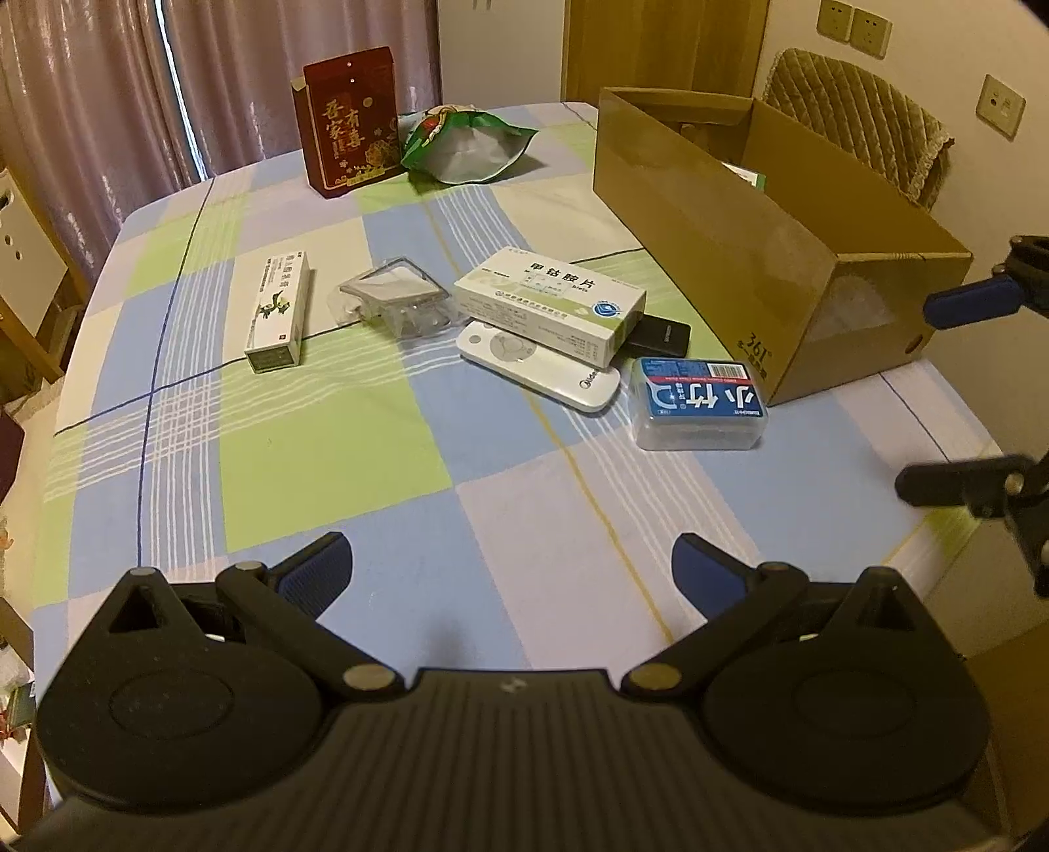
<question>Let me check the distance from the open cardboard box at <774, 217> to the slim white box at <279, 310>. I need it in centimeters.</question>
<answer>About 34.4 cm.</answer>
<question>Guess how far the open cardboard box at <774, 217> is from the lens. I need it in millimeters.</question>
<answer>About 243 mm.</answer>
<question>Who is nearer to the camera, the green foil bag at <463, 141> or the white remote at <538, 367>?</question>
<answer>The white remote.</answer>
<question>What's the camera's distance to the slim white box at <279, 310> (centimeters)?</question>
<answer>About 33.1 cm.</answer>
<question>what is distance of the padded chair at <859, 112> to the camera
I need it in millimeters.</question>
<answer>About 562 mm.</answer>
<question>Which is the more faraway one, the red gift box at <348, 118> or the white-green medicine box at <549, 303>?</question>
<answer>The red gift box.</answer>
